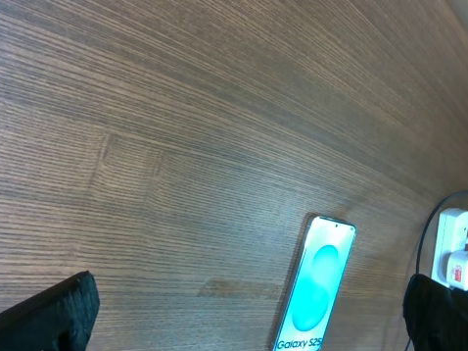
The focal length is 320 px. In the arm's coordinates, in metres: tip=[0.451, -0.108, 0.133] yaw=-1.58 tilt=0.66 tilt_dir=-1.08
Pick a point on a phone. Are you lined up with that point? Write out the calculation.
Phone: at (330, 233)
Where the gripper would land if lowered straight down: (131, 197)
Gap right in the picture ~ 0.190 m
Gap up in the picture ~ -0.057 m
Picture right, in the arm's axes = (cos(yaw), sin(yaw)) = (cos(-1.58), sin(-1.58)) = (-0.009, -1.000)
Picture up, in the arm's axes = (-sin(yaw), cos(yaw)) = (1.000, -0.009)
Move = gap right * picture right + gap up * picture up = 0.190 * (-0.009, -1.000) + (-0.057) * (1.000, -0.009) = (-0.059, -0.189) m
Goal = tip + move = (0.451, -0.108) + (-0.059, -0.189) = (0.392, -0.297) m
Length of the move = sqrt((-0.059)**2 + (-0.189)**2) = 0.198 m
Lined up (within 0.02 m)? 0.198 >= 0.02, so no
